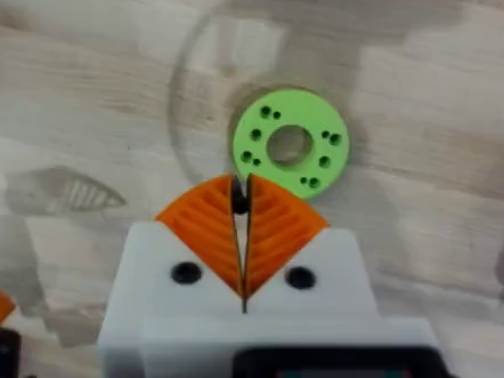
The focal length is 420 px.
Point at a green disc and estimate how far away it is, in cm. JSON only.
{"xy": [290, 107], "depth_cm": 31.2}
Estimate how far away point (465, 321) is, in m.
0.379
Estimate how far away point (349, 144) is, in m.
0.335
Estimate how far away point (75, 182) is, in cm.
36.0
